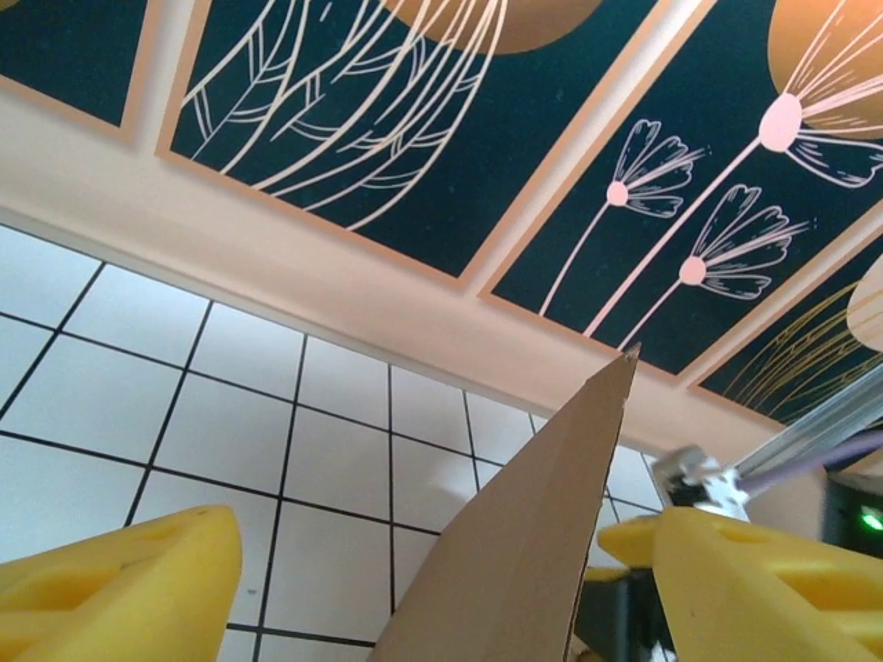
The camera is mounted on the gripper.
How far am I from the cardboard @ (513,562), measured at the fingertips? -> 17.8 centimetres
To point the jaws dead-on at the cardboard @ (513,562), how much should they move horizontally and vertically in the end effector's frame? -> 3.3 centimetres right, then 13.5 centimetres down
